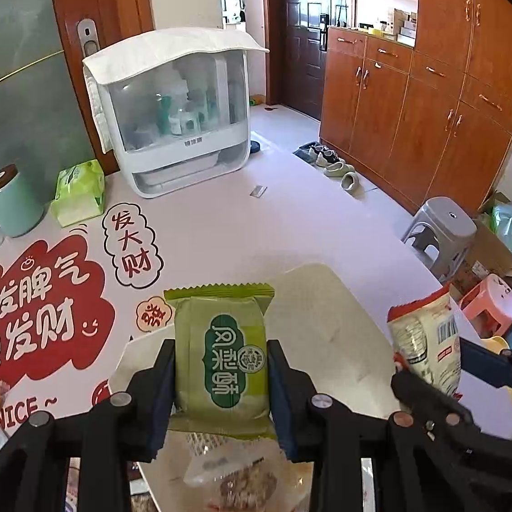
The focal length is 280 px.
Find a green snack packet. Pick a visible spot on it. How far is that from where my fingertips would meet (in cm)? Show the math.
Where the fingertips would meet: pixel (216, 350), depth ~ 13.1 cm
Green snack packet: pixel (222, 366), depth ~ 10.2 cm
Forward = object depth - fingertip depth = 10.2 - 13.1 = -2.9 cm
Right of the fingertips ~ 0.2 cm
Down from the fingertips ~ -0.1 cm
Distance = sqrt(forward**2 + right**2 + down**2) = sqrt((-2.9)**2 + 0.2**2 + (-0.1)**2) = 2.9 cm
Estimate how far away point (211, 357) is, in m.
0.104
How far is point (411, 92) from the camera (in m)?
1.020
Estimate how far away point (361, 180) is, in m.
1.702
